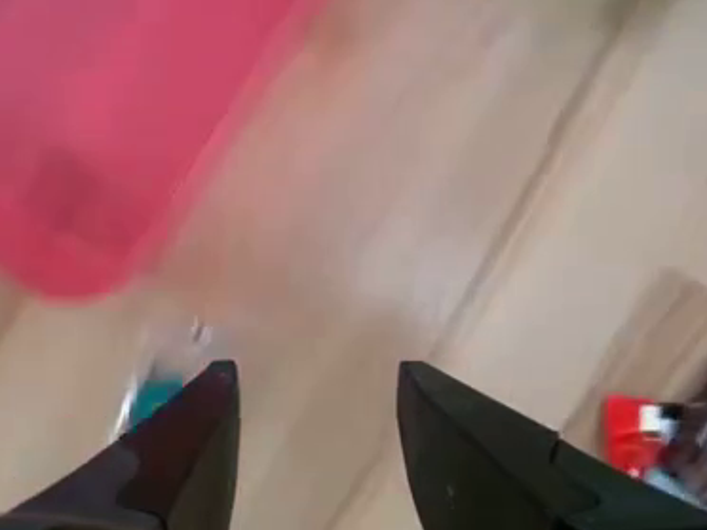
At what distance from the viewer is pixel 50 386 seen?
0.22 meters

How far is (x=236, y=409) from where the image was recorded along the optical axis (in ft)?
0.30

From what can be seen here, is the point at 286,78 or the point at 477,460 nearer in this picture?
the point at 477,460

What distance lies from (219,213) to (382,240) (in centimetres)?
6.2

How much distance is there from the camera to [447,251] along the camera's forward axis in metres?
0.24

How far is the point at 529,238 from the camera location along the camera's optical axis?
0.799 ft

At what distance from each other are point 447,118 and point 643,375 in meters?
0.12

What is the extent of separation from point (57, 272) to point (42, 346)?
0.094 feet

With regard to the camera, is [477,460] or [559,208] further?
[559,208]

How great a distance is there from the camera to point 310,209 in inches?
9.18

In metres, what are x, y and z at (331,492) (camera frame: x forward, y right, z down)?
(0.230, -0.009, 0.086)

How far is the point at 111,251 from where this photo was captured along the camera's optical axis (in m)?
0.22

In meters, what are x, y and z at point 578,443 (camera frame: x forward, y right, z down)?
(0.243, 0.083, 0.067)

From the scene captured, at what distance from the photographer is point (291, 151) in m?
0.23

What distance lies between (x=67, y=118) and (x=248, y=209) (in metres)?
0.08

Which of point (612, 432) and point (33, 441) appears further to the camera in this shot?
point (612, 432)

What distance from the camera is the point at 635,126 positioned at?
0.25 meters
